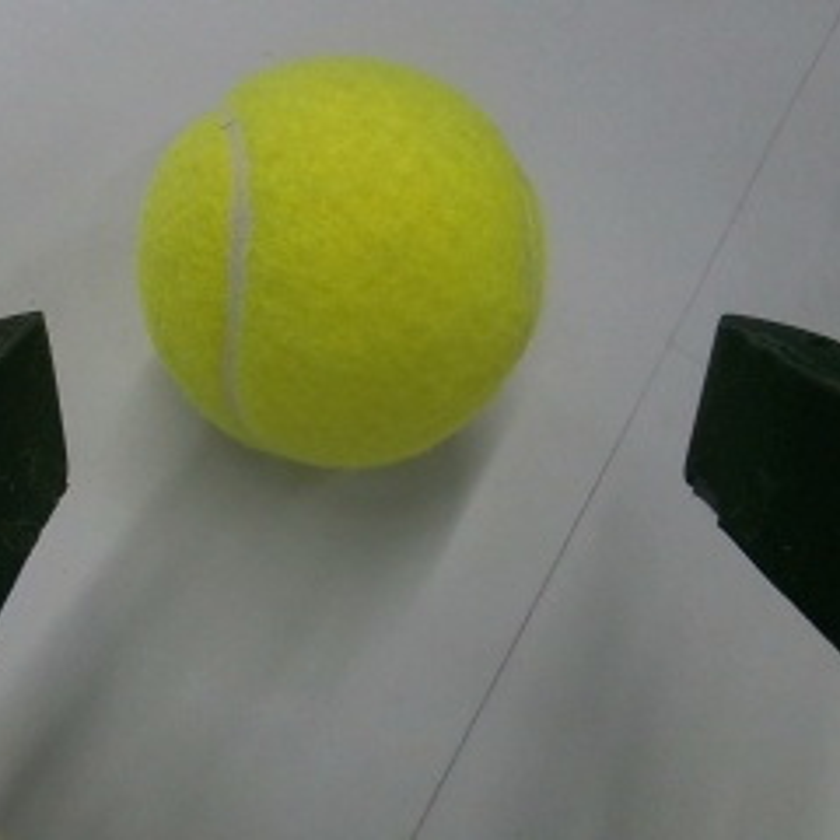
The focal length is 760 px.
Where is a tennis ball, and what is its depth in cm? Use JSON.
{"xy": [341, 260], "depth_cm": 9.8}
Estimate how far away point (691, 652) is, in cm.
14.7
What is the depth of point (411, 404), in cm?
10.9
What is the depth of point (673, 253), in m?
0.19
